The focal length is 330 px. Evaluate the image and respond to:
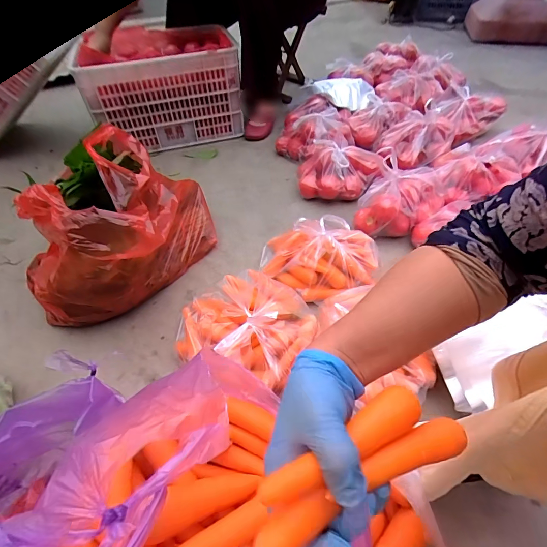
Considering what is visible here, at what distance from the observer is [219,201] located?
0.938 meters

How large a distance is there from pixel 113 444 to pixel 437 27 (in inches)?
83.82

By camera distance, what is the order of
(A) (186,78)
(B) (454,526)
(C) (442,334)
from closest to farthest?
(C) (442,334), (B) (454,526), (A) (186,78)

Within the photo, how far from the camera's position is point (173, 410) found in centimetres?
28.3

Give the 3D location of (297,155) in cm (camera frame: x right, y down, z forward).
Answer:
(7.7, -38.3, 107.2)

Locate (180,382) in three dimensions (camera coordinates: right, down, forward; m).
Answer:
(-0.091, 0.106, 0.322)

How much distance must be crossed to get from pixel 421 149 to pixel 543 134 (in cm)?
32.8

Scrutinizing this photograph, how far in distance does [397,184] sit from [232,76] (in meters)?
0.652

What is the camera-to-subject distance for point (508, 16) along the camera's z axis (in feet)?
4.972

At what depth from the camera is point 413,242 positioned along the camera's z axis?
82.6 centimetres

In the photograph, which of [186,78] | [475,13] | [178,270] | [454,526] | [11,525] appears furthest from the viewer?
[475,13]

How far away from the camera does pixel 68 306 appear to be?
0.619 meters

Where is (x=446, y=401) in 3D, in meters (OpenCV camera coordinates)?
(0.294, 0.218, 0.564)

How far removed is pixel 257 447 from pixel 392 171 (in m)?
0.741

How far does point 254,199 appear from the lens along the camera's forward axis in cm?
97.2

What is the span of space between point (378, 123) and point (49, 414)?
1119mm

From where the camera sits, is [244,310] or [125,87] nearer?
[244,310]

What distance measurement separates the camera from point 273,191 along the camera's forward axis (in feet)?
3.326

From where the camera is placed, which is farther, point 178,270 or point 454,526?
point 178,270

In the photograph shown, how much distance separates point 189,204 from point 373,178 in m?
0.514

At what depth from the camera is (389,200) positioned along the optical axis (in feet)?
2.605

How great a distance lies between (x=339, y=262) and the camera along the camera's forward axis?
0.720 meters

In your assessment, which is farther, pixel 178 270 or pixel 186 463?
pixel 178 270
